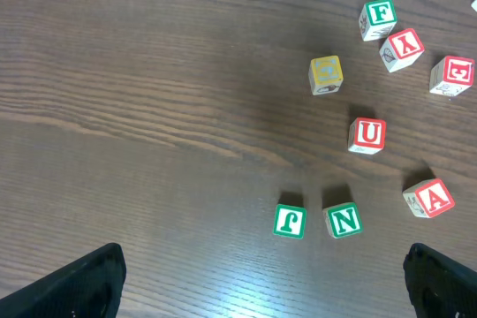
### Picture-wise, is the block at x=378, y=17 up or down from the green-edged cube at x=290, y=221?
up

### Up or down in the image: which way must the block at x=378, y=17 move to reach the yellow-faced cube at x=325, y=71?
down

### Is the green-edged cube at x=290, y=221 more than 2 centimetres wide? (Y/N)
Y

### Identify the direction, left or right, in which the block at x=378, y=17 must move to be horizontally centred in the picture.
left

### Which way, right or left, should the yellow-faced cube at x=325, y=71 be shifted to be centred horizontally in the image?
left

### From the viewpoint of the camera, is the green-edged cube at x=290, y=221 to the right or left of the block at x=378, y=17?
left

